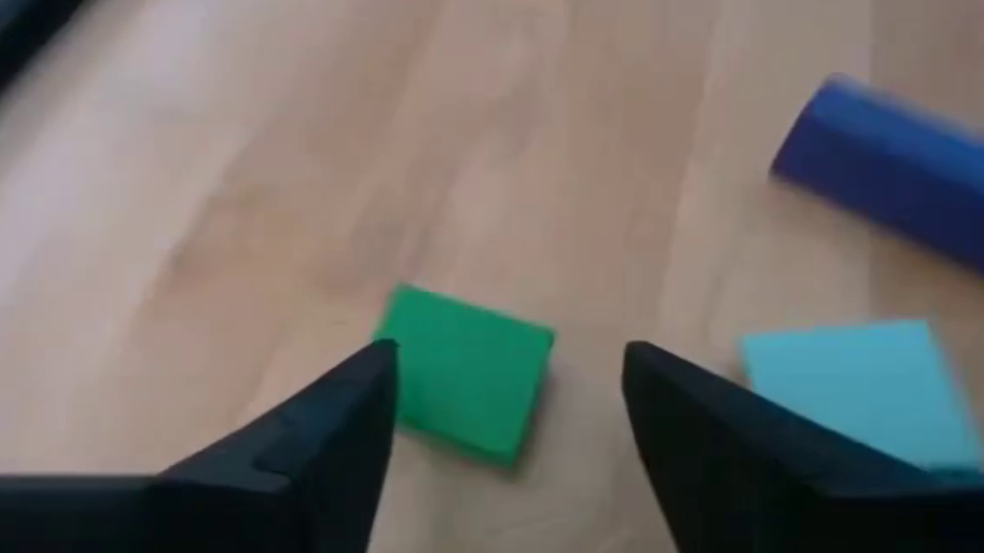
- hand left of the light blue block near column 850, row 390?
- Yes
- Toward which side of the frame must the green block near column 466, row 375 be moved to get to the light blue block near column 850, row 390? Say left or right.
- Right
